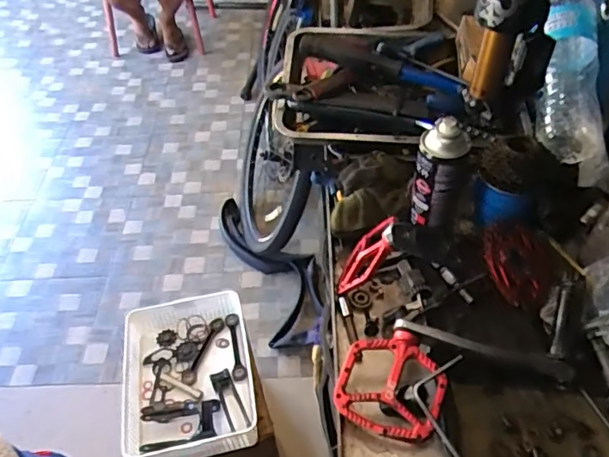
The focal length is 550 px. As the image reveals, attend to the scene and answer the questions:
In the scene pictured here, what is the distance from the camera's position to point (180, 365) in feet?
3.866

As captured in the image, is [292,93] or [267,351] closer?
[292,93]

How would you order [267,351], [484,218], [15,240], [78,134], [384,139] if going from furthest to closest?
[78,134] > [15,240] > [267,351] > [384,139] > [484,218]

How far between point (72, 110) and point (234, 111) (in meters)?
0.785

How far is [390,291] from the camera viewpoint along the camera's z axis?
28.91 inches

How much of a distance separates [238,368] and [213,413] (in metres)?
0.111

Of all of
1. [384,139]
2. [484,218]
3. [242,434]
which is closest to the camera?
[484,218]

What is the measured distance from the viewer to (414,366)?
0.645 meters

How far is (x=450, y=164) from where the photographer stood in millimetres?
690

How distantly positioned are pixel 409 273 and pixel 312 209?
1232mm

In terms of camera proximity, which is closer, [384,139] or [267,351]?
[384,139]

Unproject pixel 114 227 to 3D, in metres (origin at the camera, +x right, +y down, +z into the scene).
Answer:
(-0.713, -0.005, 2.058)

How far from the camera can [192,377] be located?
3.802ft

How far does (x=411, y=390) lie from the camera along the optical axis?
0.604m

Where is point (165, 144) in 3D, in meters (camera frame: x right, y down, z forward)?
(-0.605, -0.364, 2.379)

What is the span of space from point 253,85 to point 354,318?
1970 mm

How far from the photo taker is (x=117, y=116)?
2.542m

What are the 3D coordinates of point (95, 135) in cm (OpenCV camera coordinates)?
(-93.4, -41.7, 244.8)

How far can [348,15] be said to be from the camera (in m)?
1.268

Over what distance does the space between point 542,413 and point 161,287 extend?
1480mm

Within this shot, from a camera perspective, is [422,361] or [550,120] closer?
[422,361]

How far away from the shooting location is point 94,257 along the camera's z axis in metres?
1.972

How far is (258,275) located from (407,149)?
110.2 centimetres
